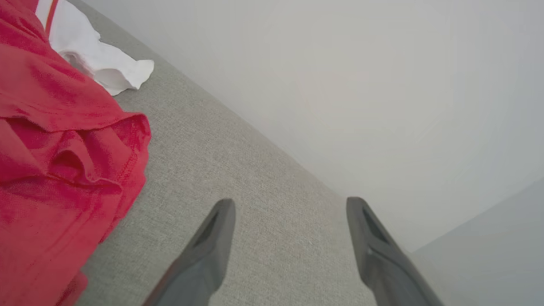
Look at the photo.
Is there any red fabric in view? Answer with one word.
Yes
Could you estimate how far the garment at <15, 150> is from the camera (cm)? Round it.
around 14 cm
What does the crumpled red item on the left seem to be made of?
Soft cloth
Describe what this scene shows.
Red fabric lies bunched up on the left side of a grey, speckled surface, with a piece of white fabric with a red stripe behind it. Plain pale walls or panels rise beyond the surface. Two dark gripper fingers reach in from the bottom of the view, with nothing between them but the bare surface.
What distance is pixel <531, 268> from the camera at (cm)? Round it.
around 82 cm
